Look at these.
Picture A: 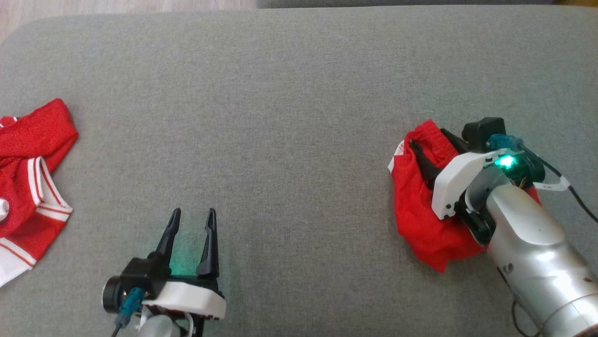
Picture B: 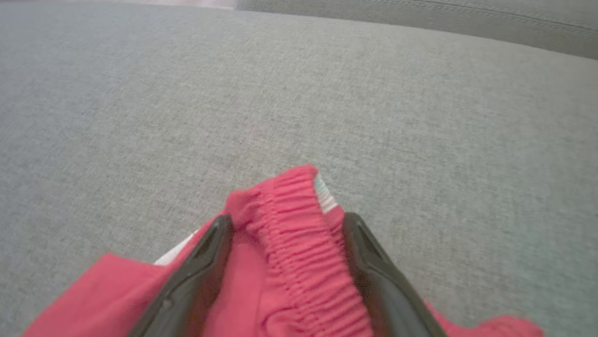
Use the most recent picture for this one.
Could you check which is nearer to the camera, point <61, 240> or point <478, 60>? Point <61, 240>.
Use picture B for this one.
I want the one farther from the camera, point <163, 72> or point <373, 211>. Point <163, 72>.
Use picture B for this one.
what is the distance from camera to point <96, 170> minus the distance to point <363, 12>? -241 millimeters.
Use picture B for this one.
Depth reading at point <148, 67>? 194 millimeters.
